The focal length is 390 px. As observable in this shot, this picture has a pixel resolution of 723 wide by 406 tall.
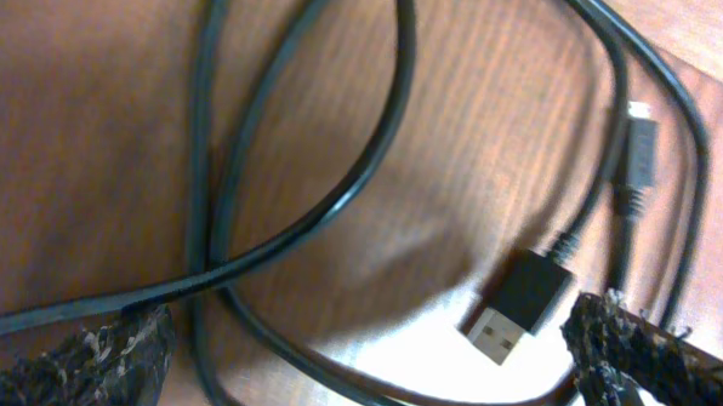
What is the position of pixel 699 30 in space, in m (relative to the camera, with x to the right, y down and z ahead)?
(0.104, -0.053, 0.119)

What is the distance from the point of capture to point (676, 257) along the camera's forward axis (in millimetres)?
134

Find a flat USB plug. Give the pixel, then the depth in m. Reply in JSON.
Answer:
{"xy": [523, 302], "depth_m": 0.116}

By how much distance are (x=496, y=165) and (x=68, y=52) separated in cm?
11.6

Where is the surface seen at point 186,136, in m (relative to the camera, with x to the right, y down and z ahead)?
(-0.044, -0.017, 0.098)

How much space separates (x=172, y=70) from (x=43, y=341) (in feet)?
0.236

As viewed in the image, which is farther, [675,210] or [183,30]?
[675,210]

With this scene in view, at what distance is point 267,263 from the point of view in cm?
10.4

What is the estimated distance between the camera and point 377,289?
4.37 inches

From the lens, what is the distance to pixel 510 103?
11.8cm

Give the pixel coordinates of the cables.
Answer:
(342, 186)

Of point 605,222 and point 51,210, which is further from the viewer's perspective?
point 605,222

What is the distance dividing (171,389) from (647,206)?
0.506ft

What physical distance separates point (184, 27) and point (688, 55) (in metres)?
0.156

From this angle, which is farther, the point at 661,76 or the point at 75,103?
the point at 661,76

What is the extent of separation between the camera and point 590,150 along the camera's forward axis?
0.125 metres

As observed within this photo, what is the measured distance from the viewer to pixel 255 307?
4.09 inches

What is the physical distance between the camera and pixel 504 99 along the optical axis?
117 mm

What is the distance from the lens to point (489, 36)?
116mm
